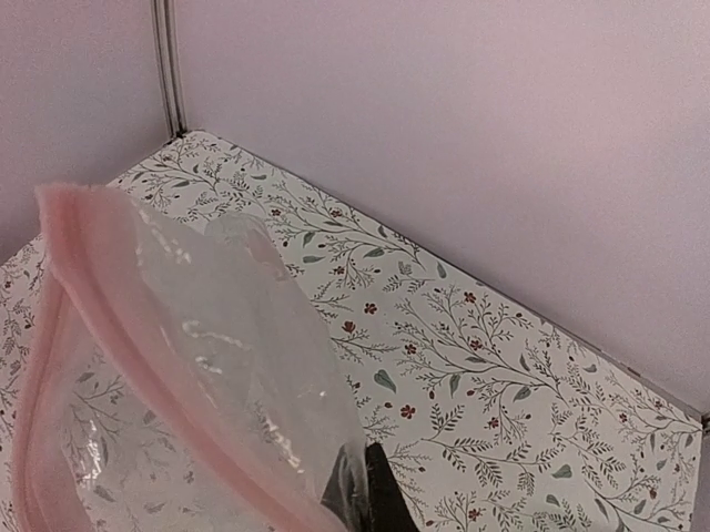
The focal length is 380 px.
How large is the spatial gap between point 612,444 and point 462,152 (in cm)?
44.4

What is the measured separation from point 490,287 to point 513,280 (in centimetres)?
3.6

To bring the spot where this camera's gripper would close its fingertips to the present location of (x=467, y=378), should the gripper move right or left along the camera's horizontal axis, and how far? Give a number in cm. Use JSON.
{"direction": "right", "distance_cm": 13.5}

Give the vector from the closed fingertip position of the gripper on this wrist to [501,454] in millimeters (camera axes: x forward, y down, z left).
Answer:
(284, 170, -167)

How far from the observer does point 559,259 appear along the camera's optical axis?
454mm

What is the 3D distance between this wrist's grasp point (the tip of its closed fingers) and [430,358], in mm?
372

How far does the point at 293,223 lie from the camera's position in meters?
0.559

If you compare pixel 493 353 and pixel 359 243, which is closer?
pixel 493 353

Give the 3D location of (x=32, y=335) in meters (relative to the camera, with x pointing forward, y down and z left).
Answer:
(0.374, 0.097, 0.437)

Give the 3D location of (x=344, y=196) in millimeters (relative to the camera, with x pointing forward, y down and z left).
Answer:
(601, -107, 19)

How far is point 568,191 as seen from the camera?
39.2cm

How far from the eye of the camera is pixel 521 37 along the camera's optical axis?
31.5 centimetres

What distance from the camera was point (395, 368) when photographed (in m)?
0.434

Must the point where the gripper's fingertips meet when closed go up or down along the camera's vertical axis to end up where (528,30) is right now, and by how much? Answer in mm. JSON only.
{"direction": "up", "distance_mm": 288}

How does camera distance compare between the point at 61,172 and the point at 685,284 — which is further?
the point at 61,172

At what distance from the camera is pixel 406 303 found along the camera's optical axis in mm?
497

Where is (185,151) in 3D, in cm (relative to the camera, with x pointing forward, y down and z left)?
(64.1, -21.1, 32.1)

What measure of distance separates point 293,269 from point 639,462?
56.6 centimetres

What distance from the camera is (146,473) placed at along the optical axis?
0.994 ft

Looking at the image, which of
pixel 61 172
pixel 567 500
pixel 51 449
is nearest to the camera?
pixel 51 449

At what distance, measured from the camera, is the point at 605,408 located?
0.425 metres

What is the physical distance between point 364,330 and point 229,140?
456 mm

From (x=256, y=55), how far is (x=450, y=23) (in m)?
0.307

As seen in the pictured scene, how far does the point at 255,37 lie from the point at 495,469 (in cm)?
66.3

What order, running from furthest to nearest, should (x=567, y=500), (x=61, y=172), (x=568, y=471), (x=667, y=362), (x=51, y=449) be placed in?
(x=61, y=172)
(x=667, y=362)
(x=568, y=471)
(x=567, y=500)
(x=51, y=449)

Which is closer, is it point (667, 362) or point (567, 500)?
point (567, 500)

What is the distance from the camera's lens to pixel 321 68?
0.469 metres
